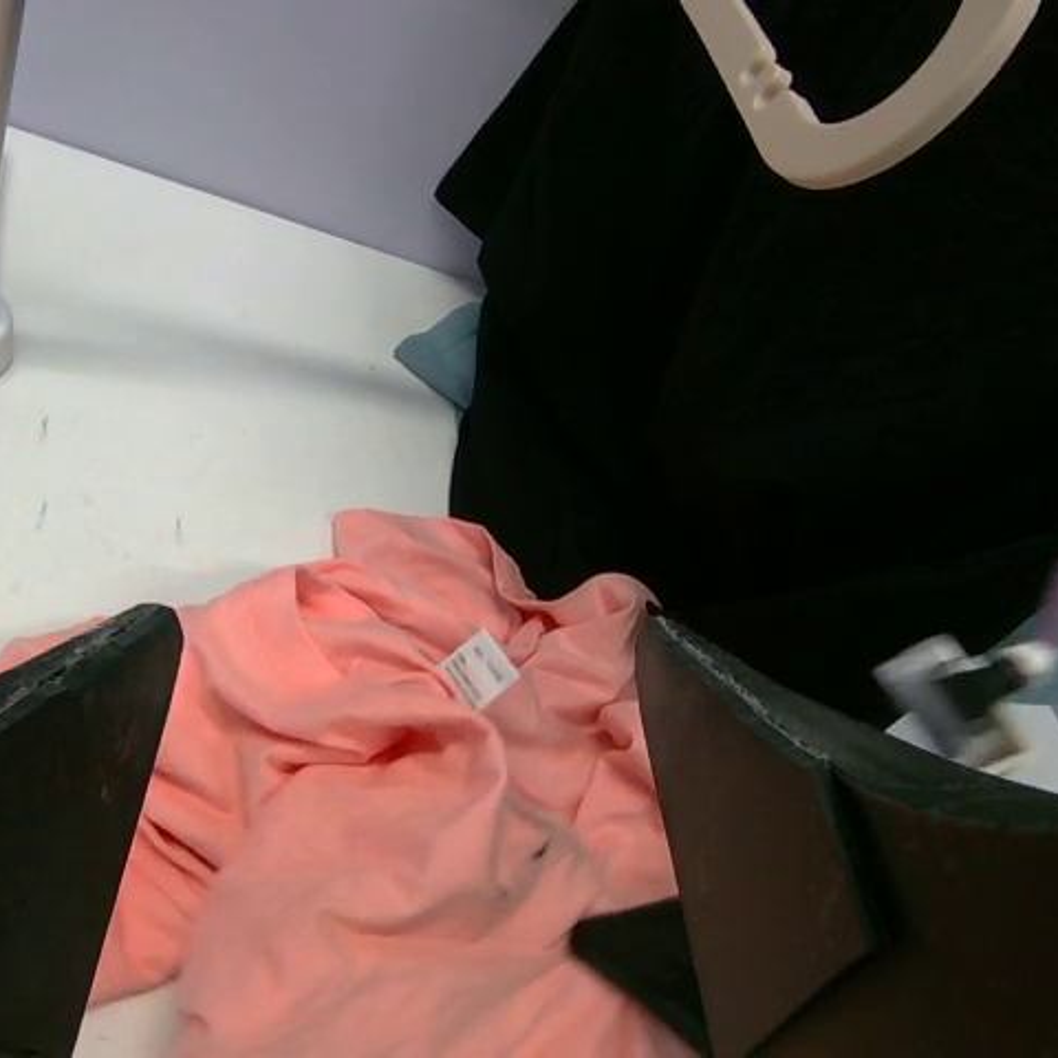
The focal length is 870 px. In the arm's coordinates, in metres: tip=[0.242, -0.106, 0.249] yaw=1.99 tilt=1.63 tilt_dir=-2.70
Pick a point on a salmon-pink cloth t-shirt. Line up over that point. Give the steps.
Salmon-pink cloth t-shirt: pixel (371, 858)
Going straight down, the gripper lands at: (121, 981)
Gap right in the image ≈ 0.062 m
Gap up in the image ≈ 0.031 m
Image right, in the arm's axes = (cos(yaw), sin(yaw)) = (cos(1.99), sin(1.99)) = (-0.407, 0.913)
Image up, in the arm's axes = (-sin(yaw), cos(yaw)) = (-0.913, -0.407)
Move = gap right × image right + gap up × image up = 0.062 × (-0.407, 0.913) + 0.031 × (-0.913, -0.407) = (-0.054, 0.044) m
Goal = tip + move = (0.242, -0.106) + (-0.054, 0.044) = (0.188, -0.062) m
Length of the move = √((-0.054)² + 0.044²) = 0.070 m
Lined up to begin with (within 0.02 m)? 0.070 ≥ 0.02, so no
